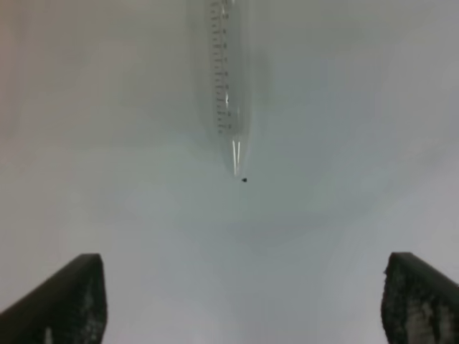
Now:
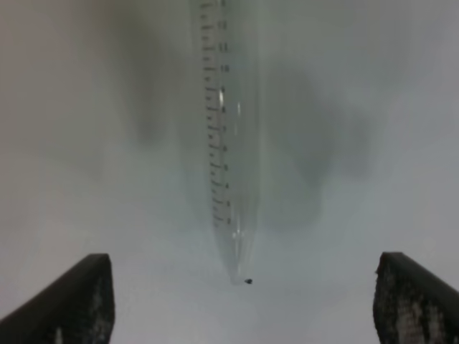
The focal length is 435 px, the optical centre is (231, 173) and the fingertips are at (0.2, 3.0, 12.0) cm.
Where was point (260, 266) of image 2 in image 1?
[256, 166]
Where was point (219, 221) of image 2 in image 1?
[222, 128]
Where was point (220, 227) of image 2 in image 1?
[222, 133]
